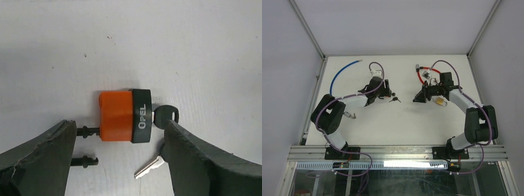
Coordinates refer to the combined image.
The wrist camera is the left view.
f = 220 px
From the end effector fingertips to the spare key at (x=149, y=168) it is 7.8 cm.
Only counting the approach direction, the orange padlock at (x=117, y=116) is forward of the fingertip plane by 2.0 cm.
